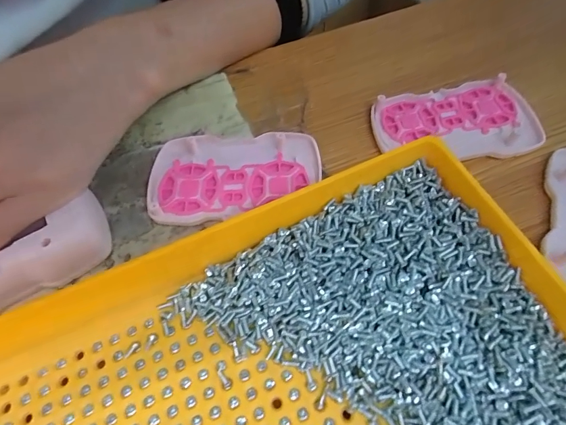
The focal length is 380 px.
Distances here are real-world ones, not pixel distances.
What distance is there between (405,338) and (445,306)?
0.019 metres

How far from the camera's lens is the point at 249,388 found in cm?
14.1

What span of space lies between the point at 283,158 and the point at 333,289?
0.083 metres

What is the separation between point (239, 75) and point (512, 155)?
16.9 cm

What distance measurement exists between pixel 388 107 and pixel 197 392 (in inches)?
6.91

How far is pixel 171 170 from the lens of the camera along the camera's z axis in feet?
0.669

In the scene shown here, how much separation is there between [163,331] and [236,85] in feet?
0.512

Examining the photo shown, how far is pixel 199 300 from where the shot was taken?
15.6 centimetres

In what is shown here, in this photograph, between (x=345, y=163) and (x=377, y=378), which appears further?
(x=345, y=163)

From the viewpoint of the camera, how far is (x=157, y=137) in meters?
0.223

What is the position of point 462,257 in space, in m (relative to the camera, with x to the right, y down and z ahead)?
(0.069, 0.017, 0.143)

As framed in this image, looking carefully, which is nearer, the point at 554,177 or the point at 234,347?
the point at 234,347

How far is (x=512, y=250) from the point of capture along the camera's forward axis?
0.448 ft

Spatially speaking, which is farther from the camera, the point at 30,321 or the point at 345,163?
the point at 345,163

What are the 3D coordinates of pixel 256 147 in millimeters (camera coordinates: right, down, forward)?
(-15, -36, 213)

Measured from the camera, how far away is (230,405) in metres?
0.139

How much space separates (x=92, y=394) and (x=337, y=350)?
0.305 feet

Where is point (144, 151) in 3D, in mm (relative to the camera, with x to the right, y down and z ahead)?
(-78, -34, 219)

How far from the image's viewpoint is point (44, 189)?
0.166 m

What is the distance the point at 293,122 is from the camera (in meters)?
0.225

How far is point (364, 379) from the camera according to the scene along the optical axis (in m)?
0.136
